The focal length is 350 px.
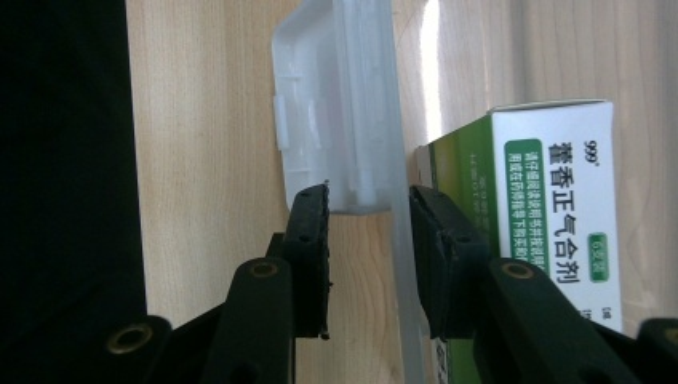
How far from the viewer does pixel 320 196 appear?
0.317 feet

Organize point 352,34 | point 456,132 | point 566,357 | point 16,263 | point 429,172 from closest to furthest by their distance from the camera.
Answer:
point 566,357 < point 352,34 < point 456,132 < point 429,172 < point 16,263

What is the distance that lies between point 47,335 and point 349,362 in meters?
0.187

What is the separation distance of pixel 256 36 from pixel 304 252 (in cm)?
14.5

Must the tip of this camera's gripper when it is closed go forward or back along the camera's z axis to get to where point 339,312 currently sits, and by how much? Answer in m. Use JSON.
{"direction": "forward", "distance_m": 0.068}

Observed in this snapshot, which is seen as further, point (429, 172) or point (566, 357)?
point (429, 172)

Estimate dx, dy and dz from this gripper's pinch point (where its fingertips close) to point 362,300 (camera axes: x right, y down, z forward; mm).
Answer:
(3, 49, 67)

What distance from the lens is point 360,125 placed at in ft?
0.269

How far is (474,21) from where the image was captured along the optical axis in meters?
0.174

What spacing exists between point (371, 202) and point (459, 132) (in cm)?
5.0

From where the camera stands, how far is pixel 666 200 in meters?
0.172

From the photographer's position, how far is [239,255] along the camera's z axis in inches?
7.16

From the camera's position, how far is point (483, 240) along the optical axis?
72 mm

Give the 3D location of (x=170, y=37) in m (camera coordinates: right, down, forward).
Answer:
(-0.088, -0.080, 0.180)

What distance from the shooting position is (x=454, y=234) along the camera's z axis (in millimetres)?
72

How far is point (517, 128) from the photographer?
82mm

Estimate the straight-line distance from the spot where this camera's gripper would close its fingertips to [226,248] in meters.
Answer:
0.100

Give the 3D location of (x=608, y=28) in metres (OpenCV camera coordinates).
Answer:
(0.134, -0.081, 0.171)

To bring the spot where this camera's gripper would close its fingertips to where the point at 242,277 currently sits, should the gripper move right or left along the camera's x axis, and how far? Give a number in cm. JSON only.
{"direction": "left", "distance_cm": 2.7}

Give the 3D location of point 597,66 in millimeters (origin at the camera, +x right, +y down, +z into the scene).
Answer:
(129, -63, 172)

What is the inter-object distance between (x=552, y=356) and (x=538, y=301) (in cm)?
1.2

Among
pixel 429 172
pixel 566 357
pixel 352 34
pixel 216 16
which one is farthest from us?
pixel 216 16

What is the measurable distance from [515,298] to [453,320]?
0.062 feet

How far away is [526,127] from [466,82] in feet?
0.341

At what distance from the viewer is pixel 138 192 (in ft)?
0.602

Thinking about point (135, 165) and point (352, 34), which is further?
point (135, 165)
